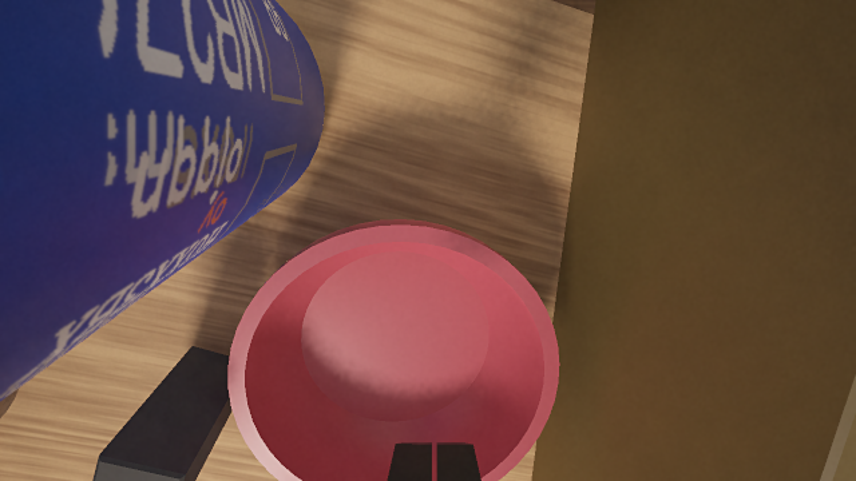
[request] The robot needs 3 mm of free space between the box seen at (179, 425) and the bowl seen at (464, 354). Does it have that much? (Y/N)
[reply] Y
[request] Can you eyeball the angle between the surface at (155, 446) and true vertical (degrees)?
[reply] 0
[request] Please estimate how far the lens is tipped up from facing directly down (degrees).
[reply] 16
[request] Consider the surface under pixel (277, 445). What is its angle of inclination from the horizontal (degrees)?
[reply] 87
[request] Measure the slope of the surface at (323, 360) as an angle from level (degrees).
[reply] 0
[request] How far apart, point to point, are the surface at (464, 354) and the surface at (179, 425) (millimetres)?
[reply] 85
